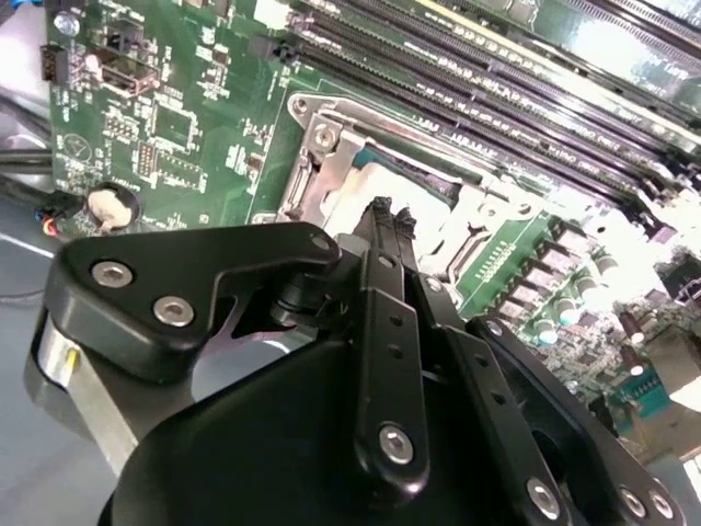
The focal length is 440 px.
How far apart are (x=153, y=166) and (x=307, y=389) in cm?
14.7

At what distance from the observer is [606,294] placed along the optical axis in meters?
0.187

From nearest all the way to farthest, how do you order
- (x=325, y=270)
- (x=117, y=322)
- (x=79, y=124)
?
(x=117, y=322) → (x=325, y=270) → (x=79, y=124)

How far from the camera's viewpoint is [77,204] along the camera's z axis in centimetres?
19.7

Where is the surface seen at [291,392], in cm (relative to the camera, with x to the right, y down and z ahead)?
(-0.9, 2.2, 7.2)

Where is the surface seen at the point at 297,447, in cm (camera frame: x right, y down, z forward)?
(-0.8, 2.7, 6.4)

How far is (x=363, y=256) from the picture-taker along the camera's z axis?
0.122m

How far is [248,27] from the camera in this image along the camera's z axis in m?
0.146

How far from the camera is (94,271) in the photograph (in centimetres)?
7.1

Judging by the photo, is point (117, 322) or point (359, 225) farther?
point (359, 225)

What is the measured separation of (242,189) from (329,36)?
72mm

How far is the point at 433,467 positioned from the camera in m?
0.071

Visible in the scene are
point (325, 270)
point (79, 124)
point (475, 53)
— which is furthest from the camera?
point (79, 124)

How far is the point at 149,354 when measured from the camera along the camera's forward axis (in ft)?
0.221

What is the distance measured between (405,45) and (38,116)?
17.2cm

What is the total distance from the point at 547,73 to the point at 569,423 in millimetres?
107

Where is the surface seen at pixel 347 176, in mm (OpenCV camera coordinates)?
(0, -32, 166)

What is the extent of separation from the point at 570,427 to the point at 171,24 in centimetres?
17.0

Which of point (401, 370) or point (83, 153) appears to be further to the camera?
point (83, 153)

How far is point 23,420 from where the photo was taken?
0.524 ft

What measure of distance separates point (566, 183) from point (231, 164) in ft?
0.424

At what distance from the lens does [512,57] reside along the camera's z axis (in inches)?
5.41

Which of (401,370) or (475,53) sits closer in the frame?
(401,370)
